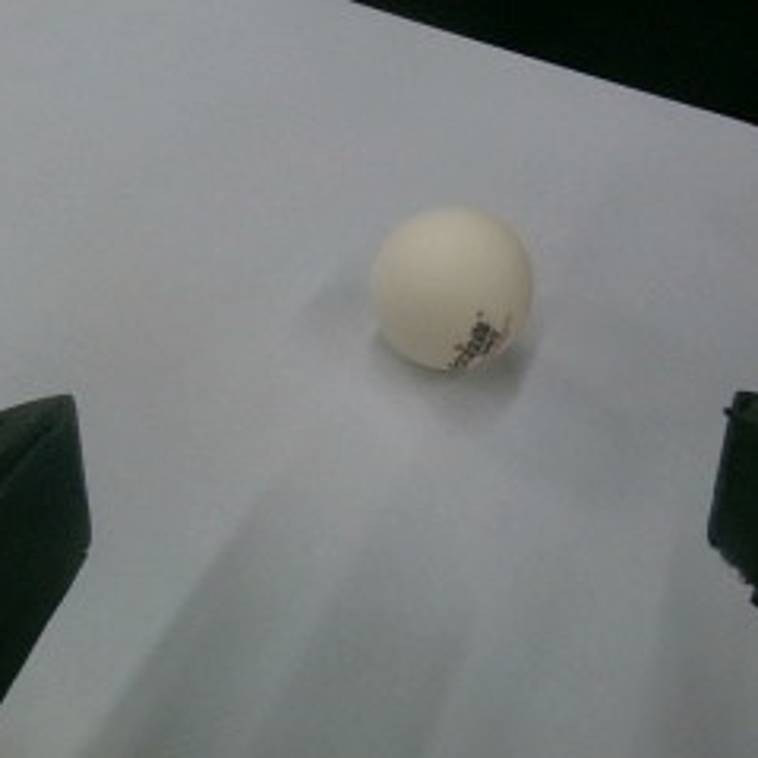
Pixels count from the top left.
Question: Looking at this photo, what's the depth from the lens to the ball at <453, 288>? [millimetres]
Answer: 151

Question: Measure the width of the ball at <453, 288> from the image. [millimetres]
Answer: 37

